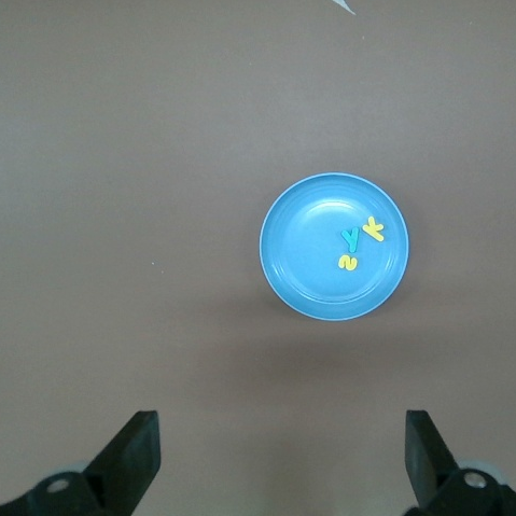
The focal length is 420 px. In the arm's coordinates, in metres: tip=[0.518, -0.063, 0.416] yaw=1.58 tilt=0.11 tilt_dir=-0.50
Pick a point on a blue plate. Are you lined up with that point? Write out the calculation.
Blue plate: pixel (326, 263)
Going straight down, the gripper lands at: (319, 250)
Gap right in the image ≈ 0.009 m
Gap up in the image ≈ -0.017 m
Image right, in the arm's axes = (cos(yaw), sin(yaw)) = (cos(1.58), sin(1.58)) = (-0.009, 1.000)
Image up, in the arm's axes = (-sin(yaw), cos(yaw)) = (-1.000, -0.009)
Move = gap right × image right + gap up × image up = 0.009 × (-0.009, 1.000) + (-0.017) × (-1.000, -0.009) = (0.017, 0.009) m
New position = tip + move = (0.518, -0.063) + (0.017, 0.009) = (0.535, -0.054) m
Length of the move = √(0.017² + 0.009²) = 0.019 m
Lined up (within 0.02 m)? 0.019 < 0.02, so yes
